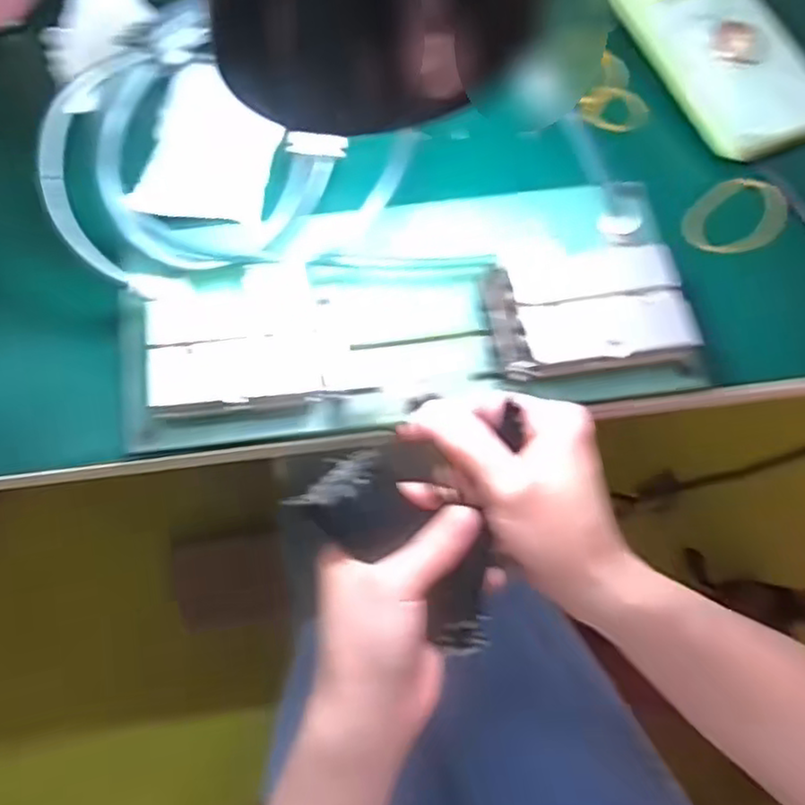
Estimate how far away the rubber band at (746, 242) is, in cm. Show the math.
Opposite edges: (682, 218), (788, 218)
Actual size ≈ 5.8 cm
Size in the image = 788 - 682 = 106 px
Focal length ≈ 670 px
Distance from the camera = focal length × actual size / size in the image = 670 × 5.8 / 106 = 36.7 cm
